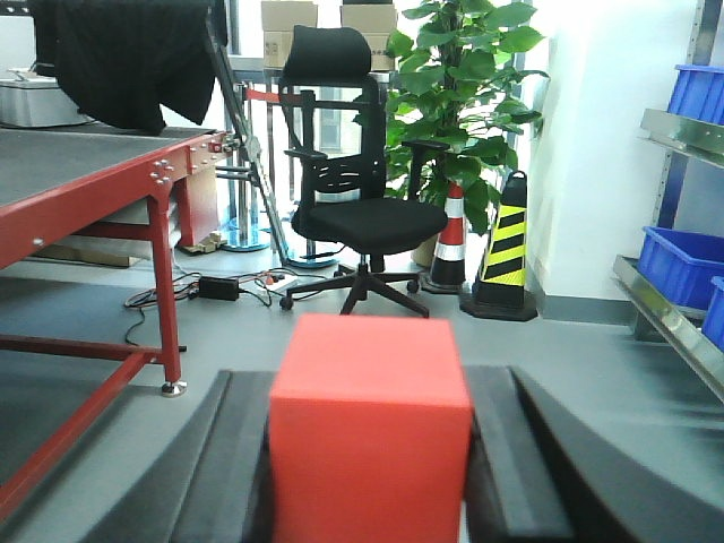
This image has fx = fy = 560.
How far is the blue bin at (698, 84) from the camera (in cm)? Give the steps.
True size ~ 14.5 cm
Endpoints: (695, 118), (701, 66)
Size in the image = sqrt((701 - 695)**2 + (118 - 66)**2) = 52 px
Depth = focal length * true size / size in the image = 560 * 14.5 / 52 = 156.2 cm
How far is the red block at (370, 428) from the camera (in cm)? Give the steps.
True size ~ 3.0 cm
Endpoints: (269, 428), (470, 428)
Size in the image = 470 - 269 = 201 px
Depth = focal length * true size / size in the image = 560 * 3.0 / 201 = 8.4 cm
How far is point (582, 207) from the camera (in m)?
2.181
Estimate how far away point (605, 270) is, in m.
2.241
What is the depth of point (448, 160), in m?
2.463
